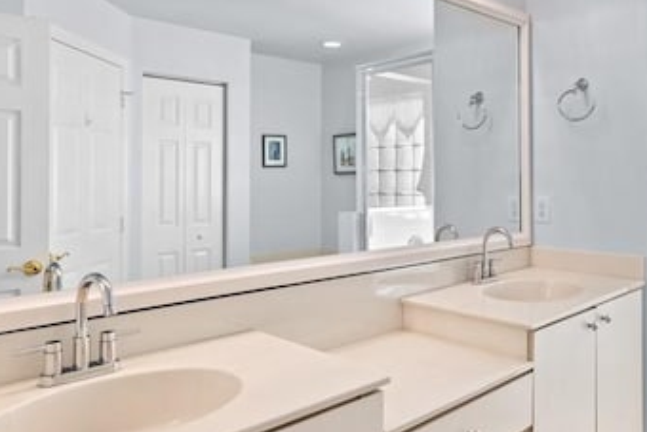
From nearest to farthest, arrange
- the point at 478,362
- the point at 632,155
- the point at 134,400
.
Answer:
1. the point at 134,400
2. the point at 478,362
3. the point at 632,155

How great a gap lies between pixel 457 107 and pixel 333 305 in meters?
1.05

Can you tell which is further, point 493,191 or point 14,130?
point 493,191

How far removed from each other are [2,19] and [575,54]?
200 centimetres

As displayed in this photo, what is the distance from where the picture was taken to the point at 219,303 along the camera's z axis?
1479 mm

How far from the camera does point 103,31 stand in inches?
55.4

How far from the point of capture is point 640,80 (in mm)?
1951

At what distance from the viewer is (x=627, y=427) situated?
6.22 ft

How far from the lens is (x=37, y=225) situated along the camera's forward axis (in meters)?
1.32

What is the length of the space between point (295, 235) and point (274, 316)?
26cm

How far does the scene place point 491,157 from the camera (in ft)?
7.60

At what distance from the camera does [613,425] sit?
1.82 meters

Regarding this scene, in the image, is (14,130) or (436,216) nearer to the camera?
(14,130)

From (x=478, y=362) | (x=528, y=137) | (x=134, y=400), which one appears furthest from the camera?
(x=528, y=137)

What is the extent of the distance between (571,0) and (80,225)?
205 cm

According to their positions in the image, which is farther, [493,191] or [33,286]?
[493,191]

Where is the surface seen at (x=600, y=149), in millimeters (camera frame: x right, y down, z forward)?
(1178, -280, 2097)

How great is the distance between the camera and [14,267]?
130 centimetres

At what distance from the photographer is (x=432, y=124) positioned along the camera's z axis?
2166mm

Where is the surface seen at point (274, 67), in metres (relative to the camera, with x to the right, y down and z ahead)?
(-0.14, -0.46, 1.68)

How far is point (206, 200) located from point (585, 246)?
159 centimetres

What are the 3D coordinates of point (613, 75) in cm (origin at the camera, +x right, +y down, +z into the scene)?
(122, -59, 204)

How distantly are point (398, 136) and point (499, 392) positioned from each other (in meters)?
1.02
